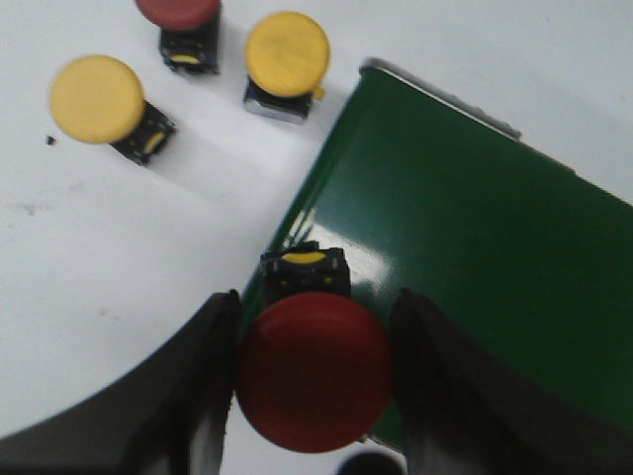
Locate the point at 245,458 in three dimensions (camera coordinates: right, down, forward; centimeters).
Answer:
(-4.1, 13.8, 27.9)

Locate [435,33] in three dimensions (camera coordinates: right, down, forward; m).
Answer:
(0.073, -0.112, 0.300)

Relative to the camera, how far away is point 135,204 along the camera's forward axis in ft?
0.912

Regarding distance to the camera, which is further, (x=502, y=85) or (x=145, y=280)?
(x=502, y=85)

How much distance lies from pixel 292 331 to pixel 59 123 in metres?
0.151

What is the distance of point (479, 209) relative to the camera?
22.6cm

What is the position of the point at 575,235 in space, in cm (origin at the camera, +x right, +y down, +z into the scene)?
(12.1, 0.9, 23.0)

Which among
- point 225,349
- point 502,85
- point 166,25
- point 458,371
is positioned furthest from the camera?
point 502,85

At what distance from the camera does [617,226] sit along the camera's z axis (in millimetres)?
232

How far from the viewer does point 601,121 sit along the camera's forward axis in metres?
0.309

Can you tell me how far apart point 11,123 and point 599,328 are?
1.060 feet

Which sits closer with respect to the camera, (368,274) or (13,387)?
(368,274)

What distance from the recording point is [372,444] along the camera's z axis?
0.287 metres

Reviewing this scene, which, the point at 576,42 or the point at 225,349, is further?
the point at 576,42

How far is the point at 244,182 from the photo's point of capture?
11.21 inches

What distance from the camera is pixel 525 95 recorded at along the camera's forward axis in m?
0.304

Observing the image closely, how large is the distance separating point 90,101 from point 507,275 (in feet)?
0.655

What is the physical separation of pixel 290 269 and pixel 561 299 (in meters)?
0.149

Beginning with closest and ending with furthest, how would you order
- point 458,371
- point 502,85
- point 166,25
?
point 458,371, point 166,25, point 502,85

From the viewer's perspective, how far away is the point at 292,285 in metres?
0.146

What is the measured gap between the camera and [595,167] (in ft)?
1.009

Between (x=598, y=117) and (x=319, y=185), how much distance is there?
0.203 metres

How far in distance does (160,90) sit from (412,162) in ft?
0.506
